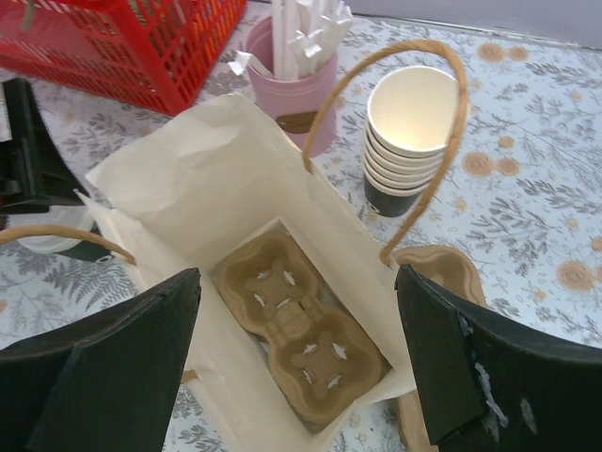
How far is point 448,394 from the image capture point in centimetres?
9.9

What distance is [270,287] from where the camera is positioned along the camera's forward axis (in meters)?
0.459

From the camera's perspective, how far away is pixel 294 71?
1.424ft

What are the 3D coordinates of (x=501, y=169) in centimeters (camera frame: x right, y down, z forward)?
(27.2, -8.1, 49.7)

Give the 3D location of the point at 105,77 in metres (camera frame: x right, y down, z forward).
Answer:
(-0.277, -0.215, 0.517)

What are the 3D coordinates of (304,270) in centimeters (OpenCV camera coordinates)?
(0.3, 4.6, 42.4)

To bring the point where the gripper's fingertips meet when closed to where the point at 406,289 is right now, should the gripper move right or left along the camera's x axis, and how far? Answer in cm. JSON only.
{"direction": "right", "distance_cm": 4.1}

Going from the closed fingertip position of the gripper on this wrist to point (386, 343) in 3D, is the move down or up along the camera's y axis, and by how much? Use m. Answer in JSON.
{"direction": "down", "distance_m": 0.090}

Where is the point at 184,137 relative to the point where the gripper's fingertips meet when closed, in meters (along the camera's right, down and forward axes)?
(-0.078, -0.082, 0.100)

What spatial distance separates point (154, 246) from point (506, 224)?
42.0 cm

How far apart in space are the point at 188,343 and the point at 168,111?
500mm

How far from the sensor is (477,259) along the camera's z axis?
0.458 m

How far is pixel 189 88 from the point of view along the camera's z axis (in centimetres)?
54.8

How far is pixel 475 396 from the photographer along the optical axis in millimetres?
83

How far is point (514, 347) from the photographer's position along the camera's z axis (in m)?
0.070

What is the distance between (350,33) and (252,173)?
1.355 ft

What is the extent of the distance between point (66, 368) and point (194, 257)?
1.073 feet

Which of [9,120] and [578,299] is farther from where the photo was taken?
[578,299]

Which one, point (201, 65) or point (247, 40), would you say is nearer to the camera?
point (247, 40)

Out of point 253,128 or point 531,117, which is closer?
point 253,128

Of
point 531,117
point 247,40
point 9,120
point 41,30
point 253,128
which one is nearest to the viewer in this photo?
point 253,128

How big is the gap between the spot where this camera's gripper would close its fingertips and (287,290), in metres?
0.308

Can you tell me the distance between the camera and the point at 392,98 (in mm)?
330

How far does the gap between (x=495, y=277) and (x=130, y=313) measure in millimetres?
453

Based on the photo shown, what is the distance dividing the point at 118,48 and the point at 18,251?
316 millimetres

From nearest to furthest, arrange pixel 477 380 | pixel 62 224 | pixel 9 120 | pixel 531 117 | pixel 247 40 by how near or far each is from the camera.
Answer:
pixel 477 380
pixel 9 120
pixel 62 224
pixel 247 40
pixel 531 117

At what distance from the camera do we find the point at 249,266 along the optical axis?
445 millimetres
